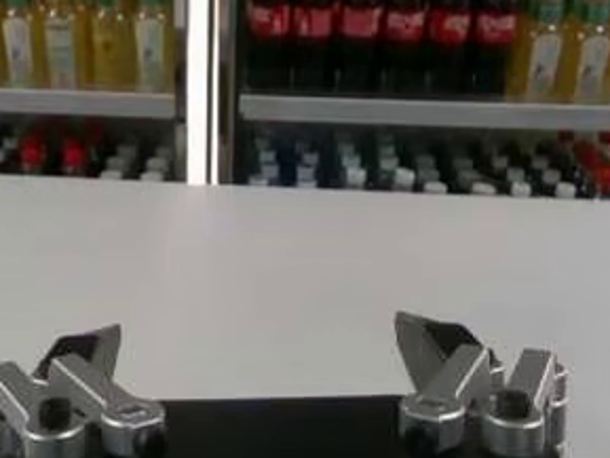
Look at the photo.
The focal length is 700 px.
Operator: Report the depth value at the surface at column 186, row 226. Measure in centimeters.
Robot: 53.7cm.
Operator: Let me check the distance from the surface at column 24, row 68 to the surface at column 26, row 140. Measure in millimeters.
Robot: 148mm.
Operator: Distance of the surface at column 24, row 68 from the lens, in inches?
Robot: 43.1in.
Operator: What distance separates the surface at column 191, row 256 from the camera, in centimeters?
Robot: 49.8cm.
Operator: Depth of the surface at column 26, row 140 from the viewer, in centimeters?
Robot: 119.2cm.
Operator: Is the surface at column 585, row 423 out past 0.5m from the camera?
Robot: Nope.
